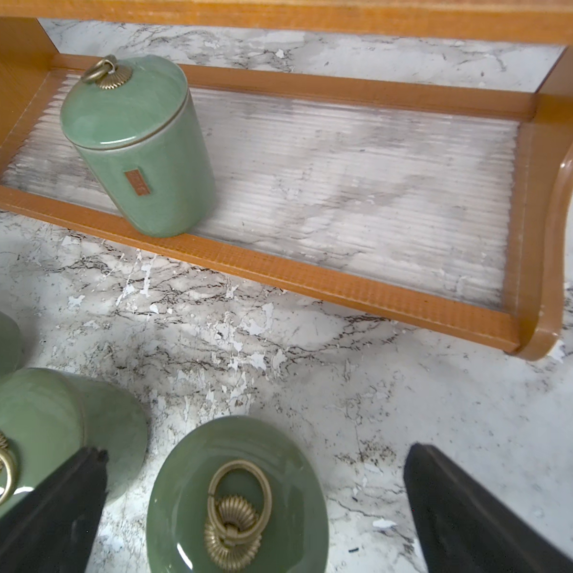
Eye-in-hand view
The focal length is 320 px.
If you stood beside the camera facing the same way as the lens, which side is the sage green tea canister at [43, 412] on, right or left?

left

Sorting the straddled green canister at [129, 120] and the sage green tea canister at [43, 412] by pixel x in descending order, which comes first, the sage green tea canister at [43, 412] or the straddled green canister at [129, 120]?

the straddled green canister

